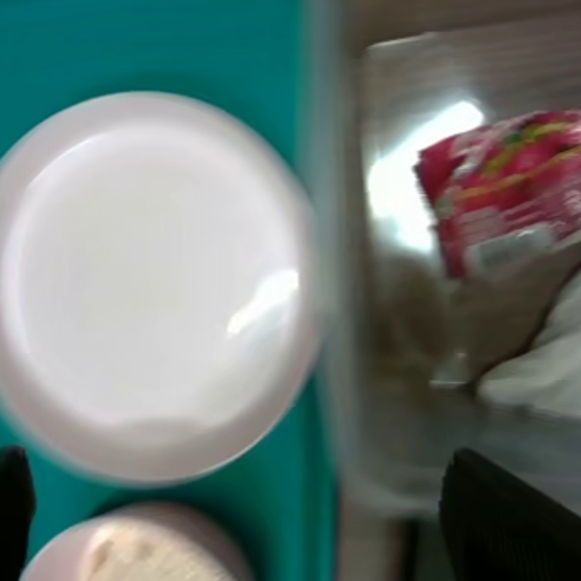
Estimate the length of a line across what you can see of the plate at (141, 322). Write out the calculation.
Actual size: about 18.4 cm
Opposite edges: (127, 92), (147, 482)
Apparent size = sqrt((147 - 127)^2 + (482 - 92)^2) = 391 px
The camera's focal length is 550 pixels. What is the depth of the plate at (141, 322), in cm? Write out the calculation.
Depth = focal length * actual size / apparent size = 550 * 18.4 / 391 = 25.9 cm
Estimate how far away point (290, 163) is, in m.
0.248
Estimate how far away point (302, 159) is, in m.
0.244
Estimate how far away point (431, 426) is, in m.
0.238
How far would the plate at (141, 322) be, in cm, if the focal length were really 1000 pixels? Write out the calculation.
Depth = focal length * actual size / apparent size = 1000 * 18.4 / 391 = 47.1 cm
